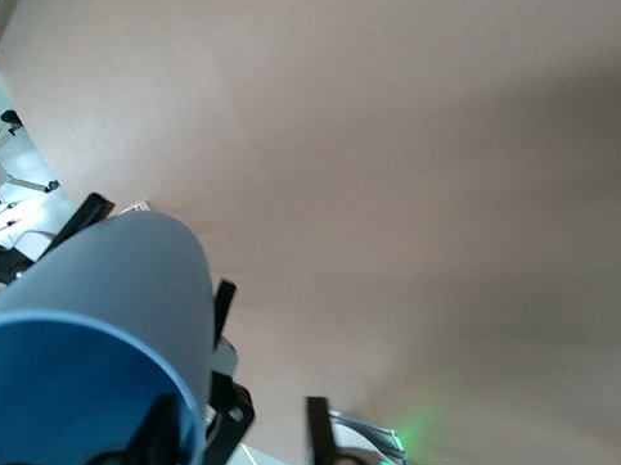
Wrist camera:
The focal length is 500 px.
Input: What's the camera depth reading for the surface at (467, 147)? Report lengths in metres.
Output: approximately 0.468 meters
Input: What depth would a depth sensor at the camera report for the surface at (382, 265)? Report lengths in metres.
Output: approximately 0.626 meters
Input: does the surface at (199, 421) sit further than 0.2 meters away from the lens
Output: no
